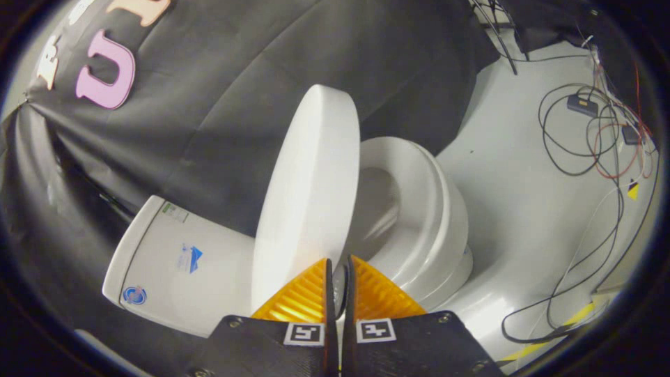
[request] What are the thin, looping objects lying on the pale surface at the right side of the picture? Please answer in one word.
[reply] Cables
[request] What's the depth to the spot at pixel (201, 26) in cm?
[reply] 39.0 centimeters
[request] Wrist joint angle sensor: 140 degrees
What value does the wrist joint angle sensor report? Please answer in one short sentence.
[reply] The wrist joint angle sensor reports 140 degrees.
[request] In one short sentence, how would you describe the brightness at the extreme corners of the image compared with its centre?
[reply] The extreme corners are considerably darker than the centre.
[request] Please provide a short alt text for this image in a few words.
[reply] Robotic gripper at a white toilet
